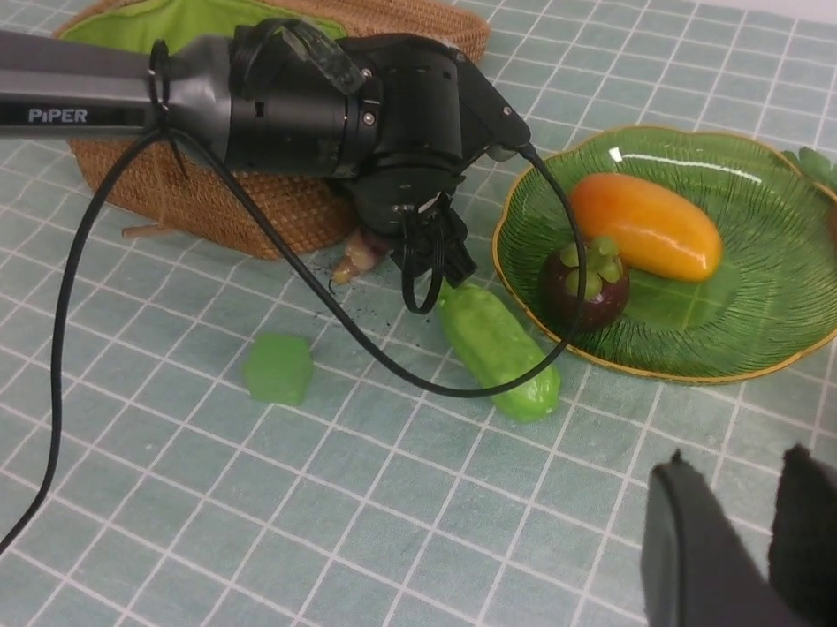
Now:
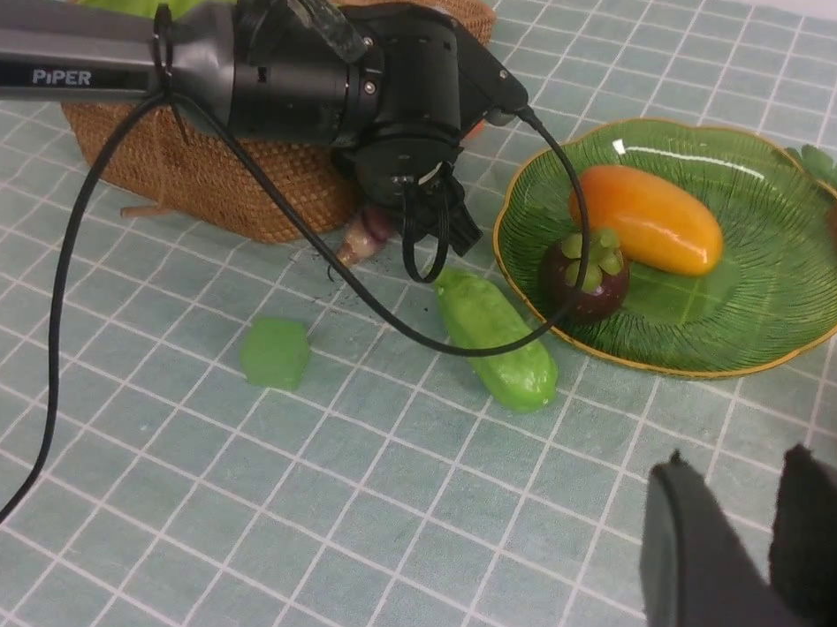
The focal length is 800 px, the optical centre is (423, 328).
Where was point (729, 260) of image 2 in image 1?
[729, 265]
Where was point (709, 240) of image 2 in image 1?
[708, 245]
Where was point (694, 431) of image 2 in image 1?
[698, 437]
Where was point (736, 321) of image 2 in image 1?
[738, 325]
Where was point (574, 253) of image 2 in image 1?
[573, 261]
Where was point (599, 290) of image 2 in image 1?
[600, 297]
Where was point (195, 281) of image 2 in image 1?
[198, 299]
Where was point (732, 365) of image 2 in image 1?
[734, 369]
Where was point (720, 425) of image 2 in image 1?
[724, 430]
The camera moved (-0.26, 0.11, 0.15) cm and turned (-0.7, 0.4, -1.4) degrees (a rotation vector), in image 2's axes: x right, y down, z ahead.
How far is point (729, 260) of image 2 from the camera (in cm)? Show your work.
In image 1: (729, 265)
Lens distortion: small
With the camera's turn undone = (729, 265) rotated by (0.7, -0.4, 1.4) degrees = (724, 263)
Shift in x = 724 − 729 = -5 px, too small to triangulate
Estimated depth ≈ 60.0 cm
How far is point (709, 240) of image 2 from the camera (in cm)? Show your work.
In image 1: (708, 245)
Lens distortion: small
With the camera's turn undone = (708, 245) rotated by (0.7, -0.4, 1.4) degrees = (704, 242)
Shift in x = 704 − 709 = -5 px, too small to triangulate
Estimated depth ≈ 55.6 cm
